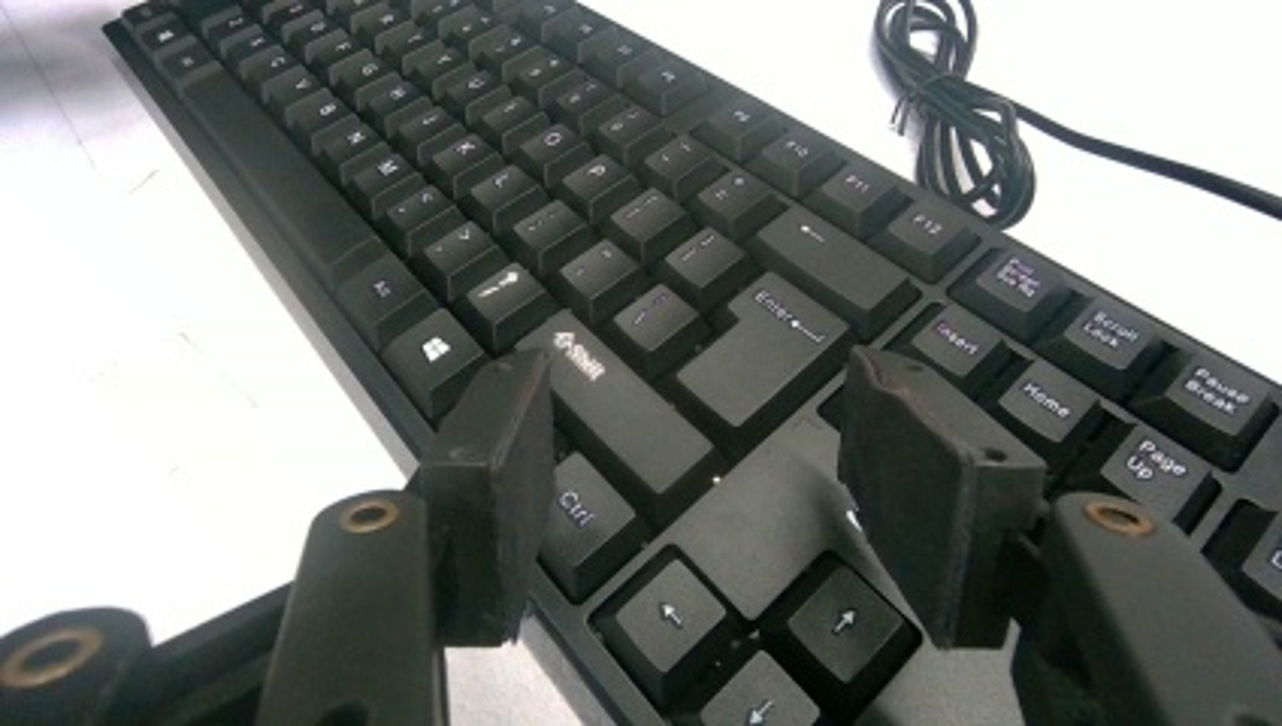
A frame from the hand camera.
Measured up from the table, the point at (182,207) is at 0 cm.
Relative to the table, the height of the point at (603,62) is 2 cm.
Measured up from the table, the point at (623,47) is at 2 cm.
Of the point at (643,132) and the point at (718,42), the point at (643,132) is higher.
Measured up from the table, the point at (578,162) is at 2 cm.
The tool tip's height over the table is 3 cm.
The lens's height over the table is 13 cm.
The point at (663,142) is 2 cm above the table.
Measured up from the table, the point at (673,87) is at 2 cm.
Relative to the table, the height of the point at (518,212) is 2 cm.
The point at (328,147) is 2 cm above the table.
